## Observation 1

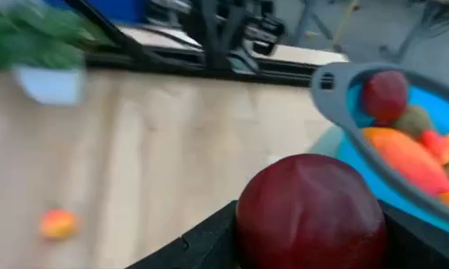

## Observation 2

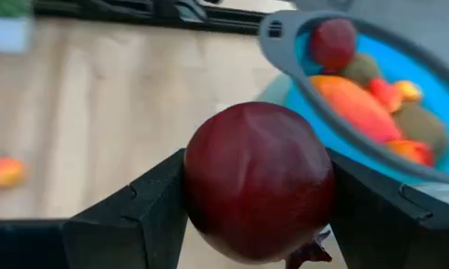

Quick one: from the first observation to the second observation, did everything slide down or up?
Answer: up
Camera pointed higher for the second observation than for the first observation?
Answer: no
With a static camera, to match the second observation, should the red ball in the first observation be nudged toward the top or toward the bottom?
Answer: toward the top
